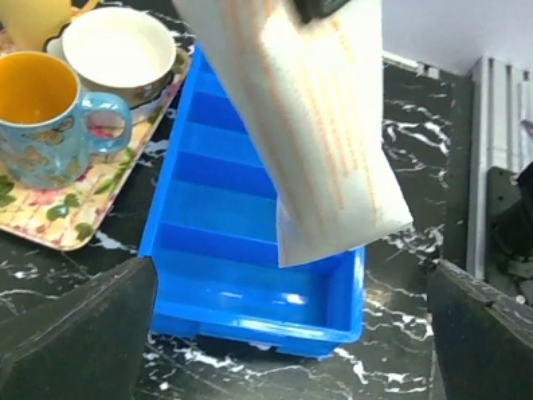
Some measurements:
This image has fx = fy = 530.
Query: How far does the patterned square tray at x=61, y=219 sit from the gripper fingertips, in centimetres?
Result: 44.2 centimetres
